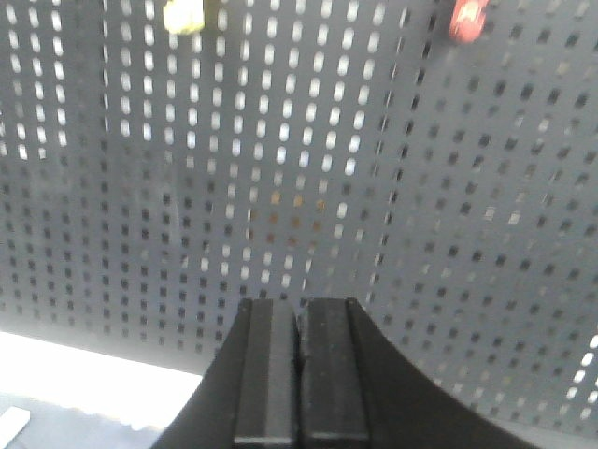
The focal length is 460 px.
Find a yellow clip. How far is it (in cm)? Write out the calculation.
Pixel: (183, 14)
Edge pixels: (163, 17), (204, 17)
Size in the image = 204 − 163 = 41 px
Actual size ≈ 2.5 cm
Distance = focal length × actual size ÷ size in the image = 460 × 2.5 ÷ 41 = 28.0 cm
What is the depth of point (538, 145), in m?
0.288
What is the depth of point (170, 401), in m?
0.391
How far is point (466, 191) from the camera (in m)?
0.305
